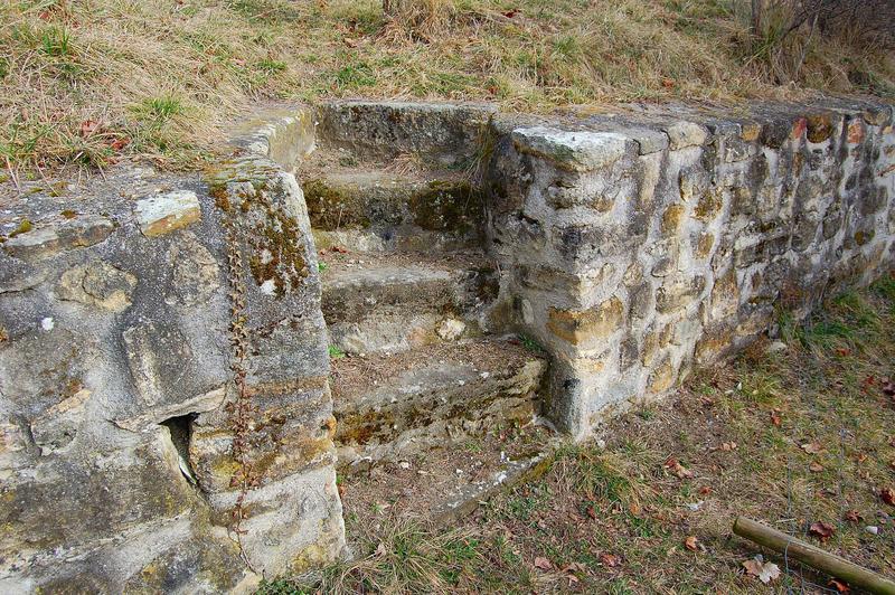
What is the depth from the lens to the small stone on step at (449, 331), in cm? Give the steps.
Opposite edges: (436, 329), (465, 329)
Physical size across the line of sight ≈ 12.8 cm
Size in the image = 465 − 436 = 29 px
Focal length ≈ 670 px
Depth = focal length × physical size / size in the image = 670 × 12.8 / 29 = 295.7 cm
